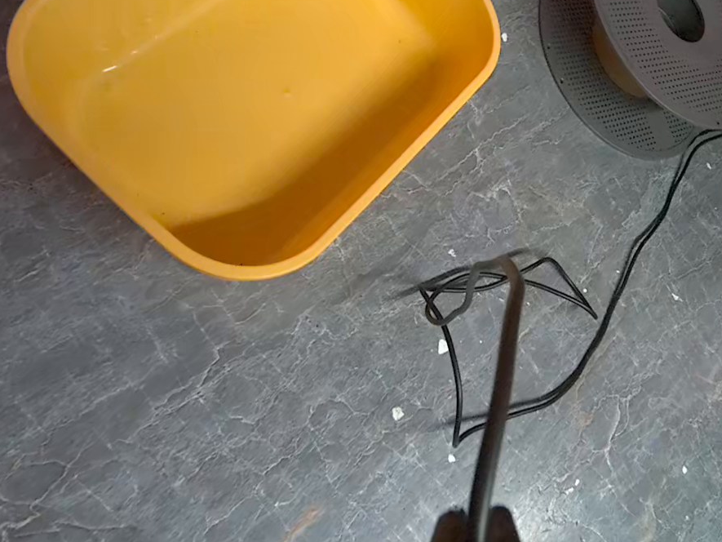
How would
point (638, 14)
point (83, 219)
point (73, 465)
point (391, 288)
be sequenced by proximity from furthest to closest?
point (638, 14)
point (391, 288)
point (83, 219)
point (73, 465)

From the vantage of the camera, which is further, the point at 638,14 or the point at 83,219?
the point at 638,14

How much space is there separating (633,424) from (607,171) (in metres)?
0.189

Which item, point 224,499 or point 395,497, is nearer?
point 224,499

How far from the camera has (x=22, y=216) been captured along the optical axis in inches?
12.28

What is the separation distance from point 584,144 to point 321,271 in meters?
0.243

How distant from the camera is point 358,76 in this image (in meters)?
0.374

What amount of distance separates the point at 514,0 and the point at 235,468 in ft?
1.251

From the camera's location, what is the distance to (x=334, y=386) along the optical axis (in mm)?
335

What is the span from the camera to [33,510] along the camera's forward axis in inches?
11.44

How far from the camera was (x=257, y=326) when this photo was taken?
330 millimetres

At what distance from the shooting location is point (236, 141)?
343 mm

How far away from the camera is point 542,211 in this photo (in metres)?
0.400

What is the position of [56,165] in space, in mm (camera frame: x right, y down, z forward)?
(-152, -53, 321)

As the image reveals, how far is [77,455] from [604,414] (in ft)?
1.034

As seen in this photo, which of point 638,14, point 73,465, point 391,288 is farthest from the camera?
point 638,14

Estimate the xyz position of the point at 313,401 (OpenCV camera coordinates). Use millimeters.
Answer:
(-23, 68, 330)

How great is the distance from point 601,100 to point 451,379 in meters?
0.264

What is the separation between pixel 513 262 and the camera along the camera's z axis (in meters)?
0.385

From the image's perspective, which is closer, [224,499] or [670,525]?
[224,499]

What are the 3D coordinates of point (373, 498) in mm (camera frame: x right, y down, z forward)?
(11, 120, 329)

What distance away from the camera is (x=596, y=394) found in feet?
1.253

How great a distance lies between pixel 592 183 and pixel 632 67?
91 millimetres
